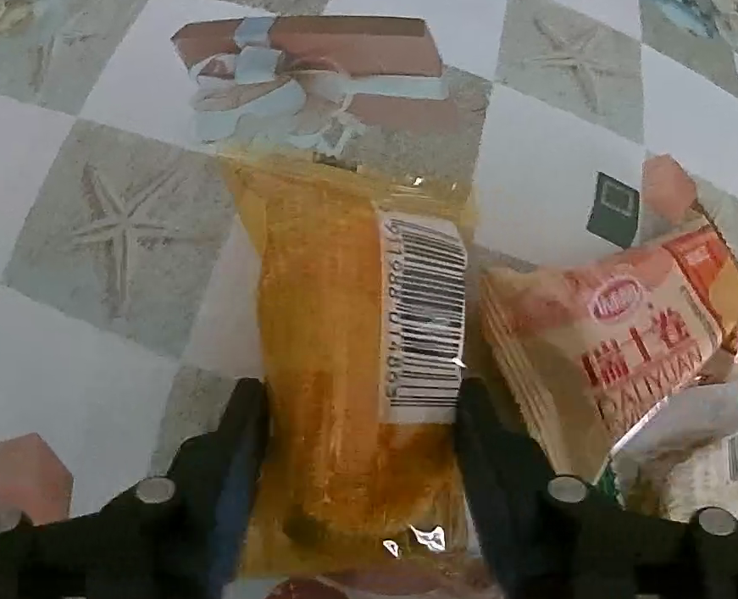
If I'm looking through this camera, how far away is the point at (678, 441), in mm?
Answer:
approx. 153 millimeters
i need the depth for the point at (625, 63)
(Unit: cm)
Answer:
approx. 18.8 centimeters
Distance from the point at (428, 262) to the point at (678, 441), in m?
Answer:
approx. 0.117 meters
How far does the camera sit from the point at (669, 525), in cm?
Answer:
approx. 7.2 centimeters
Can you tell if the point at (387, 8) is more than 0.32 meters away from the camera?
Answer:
nope
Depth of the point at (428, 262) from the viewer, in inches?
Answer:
approx. 4.5 inches
